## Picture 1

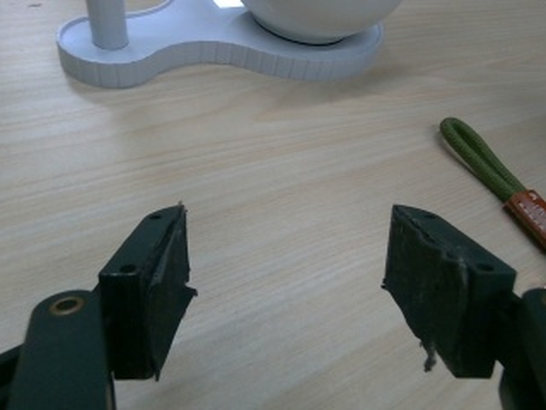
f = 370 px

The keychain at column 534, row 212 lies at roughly 20.1 cm from the camera.
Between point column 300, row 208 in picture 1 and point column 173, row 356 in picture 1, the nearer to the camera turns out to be point column 173, row 356 in picture 1.
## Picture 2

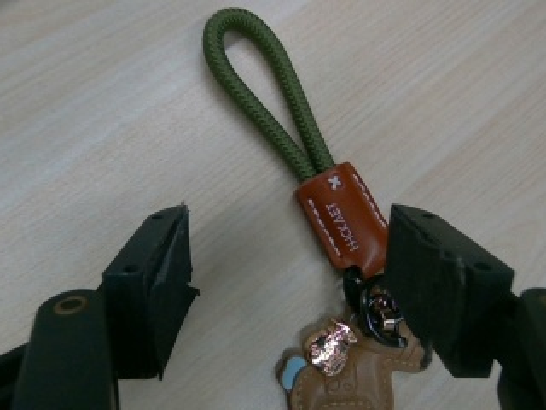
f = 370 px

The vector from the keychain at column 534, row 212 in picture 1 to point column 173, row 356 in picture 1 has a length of 19.5 cm.
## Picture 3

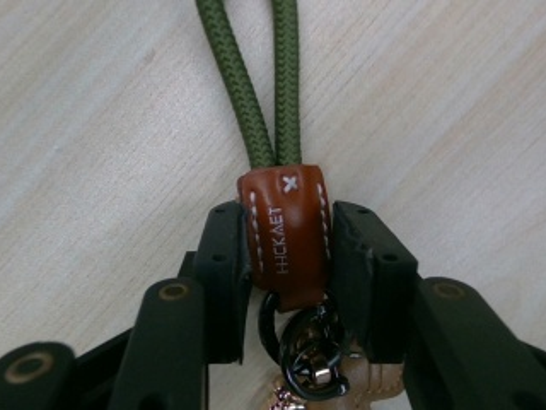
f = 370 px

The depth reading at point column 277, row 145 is 9.9 cm.
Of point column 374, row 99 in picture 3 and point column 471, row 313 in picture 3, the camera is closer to point column 471, row 313 in picture 3.
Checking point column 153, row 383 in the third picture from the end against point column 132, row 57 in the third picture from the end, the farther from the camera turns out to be point column 132, row 57 in the third picture from the end.
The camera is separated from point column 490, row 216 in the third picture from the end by 20.8 cm.
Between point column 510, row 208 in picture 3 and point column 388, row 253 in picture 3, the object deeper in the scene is point column 510, row 208 in picture 3.
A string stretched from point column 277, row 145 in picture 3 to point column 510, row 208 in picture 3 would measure 7.4 cm.
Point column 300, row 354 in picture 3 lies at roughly 9.0 cm from the camera.
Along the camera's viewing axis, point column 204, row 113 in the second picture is 12.9 cm out.
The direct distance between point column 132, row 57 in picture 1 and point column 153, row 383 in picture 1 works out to 17.2 cm.
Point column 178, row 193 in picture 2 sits 12.4 cm from the camera.
